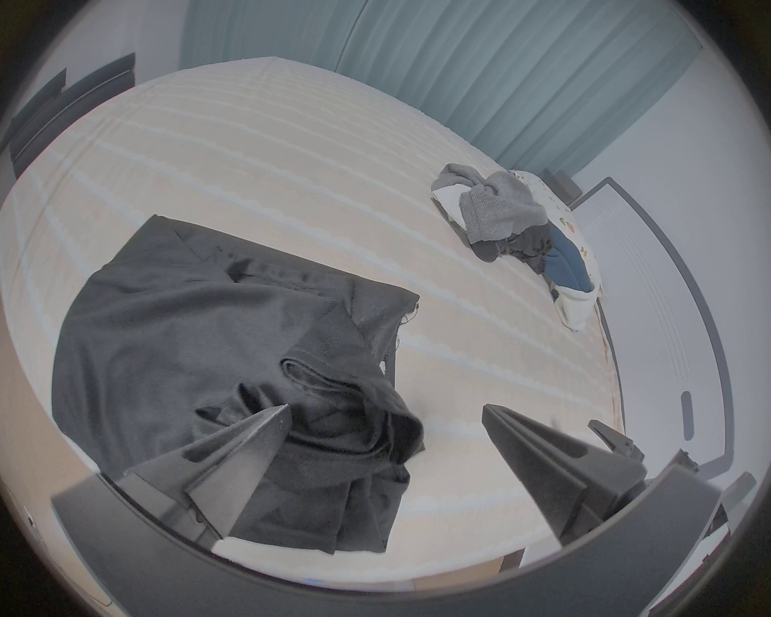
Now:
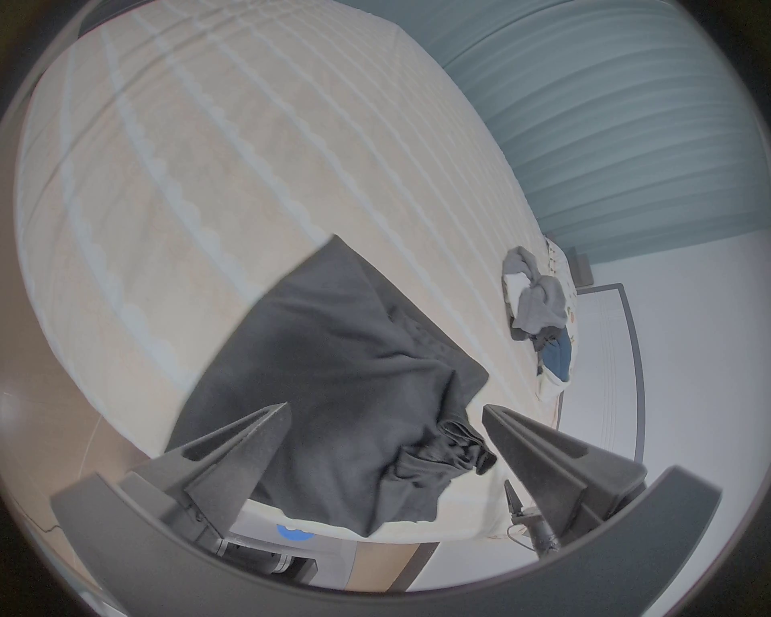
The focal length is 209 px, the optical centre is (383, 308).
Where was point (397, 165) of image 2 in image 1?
[241, 146]
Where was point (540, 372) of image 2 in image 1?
[556, 296]
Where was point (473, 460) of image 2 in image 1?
[373, 435]
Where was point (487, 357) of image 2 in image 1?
[430, 284]
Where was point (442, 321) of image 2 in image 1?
[311, 250]
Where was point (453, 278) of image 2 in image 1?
[328, 207]
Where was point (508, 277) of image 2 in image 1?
[438, 192]
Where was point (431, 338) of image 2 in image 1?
[279, 268]
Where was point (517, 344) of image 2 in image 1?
[498, 267]
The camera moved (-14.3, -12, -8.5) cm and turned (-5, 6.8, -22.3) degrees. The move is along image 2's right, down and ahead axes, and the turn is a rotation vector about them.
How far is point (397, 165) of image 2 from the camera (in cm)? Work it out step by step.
In image 1: (241, 146)
Lens distortion: too large to triangulate
Depth ≈ 26.2 cm
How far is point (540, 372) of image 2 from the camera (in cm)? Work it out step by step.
In image 1: (556, 296)
Lens distortion: too large to triangulate
Depth ≈ 56.1 cm
